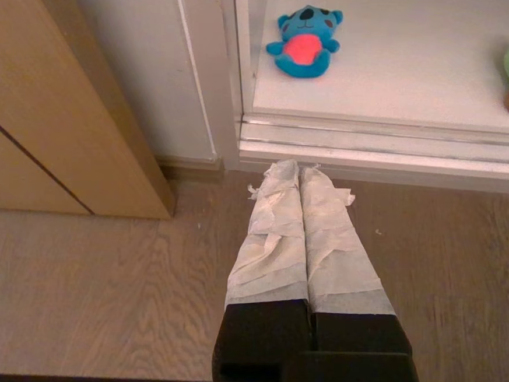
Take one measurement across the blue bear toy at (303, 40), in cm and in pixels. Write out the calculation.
True span ~ 15.4 cm
Endpoints: (297, 77), (310, 5)
Span in pixels = sqrt((310 - 297)**2 + (77 - 5)**2) = 73 px
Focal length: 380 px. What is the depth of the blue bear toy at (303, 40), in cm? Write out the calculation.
Distance from the camera = focal length * true span / span in pixels = 380 * 15.4 / 73 = 80.2 cm
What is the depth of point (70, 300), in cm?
67.8
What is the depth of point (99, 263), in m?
0.707
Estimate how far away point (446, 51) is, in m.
0.822
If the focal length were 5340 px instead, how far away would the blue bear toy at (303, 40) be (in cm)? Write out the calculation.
Distance from the camera = focal length * true span / span in pixels = 5340 * 15.4 / 73 = 1126.5 cm
